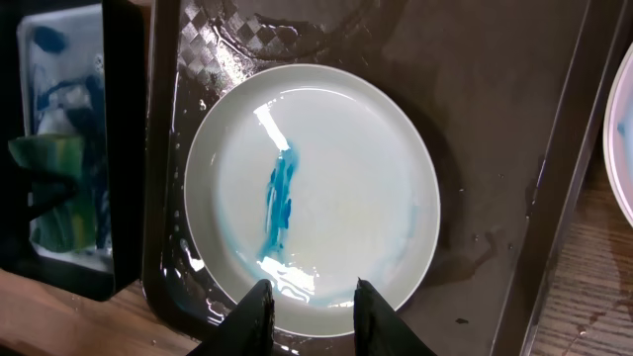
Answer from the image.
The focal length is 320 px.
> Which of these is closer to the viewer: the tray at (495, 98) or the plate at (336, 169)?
The tray
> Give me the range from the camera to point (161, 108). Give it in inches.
Approx. 10.6 inches
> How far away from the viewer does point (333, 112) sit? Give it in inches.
Approx. 8.6 inches
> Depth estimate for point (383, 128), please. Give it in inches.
Approx. 8.2 inches
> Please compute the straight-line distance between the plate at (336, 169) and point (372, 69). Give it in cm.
Approx. 7.0 centimeters
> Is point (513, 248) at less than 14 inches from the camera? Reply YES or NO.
YES
